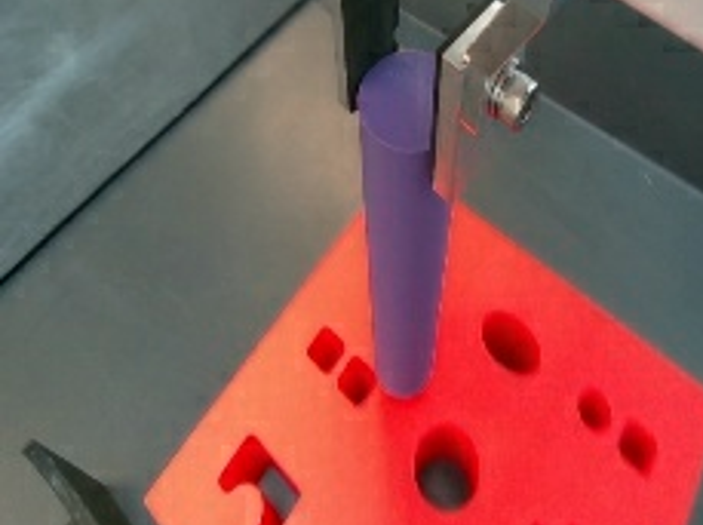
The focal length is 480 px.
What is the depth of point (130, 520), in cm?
29.6
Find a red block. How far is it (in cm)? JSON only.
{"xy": [572, 452], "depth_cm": 25.6}
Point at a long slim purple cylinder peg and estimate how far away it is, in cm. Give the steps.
Location: (406, 222)
Edges: (366, 228), (445, 222)
Apparent span = sqrt((445 - 366)**2 + (228 - 222)**2) = 79 px
True span ~ 2.7 cm
Depth = focal length * true span / apparent span = 480 * 2.7 / 79 = 16.4 cm
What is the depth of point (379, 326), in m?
0.21
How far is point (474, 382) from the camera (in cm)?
27.5
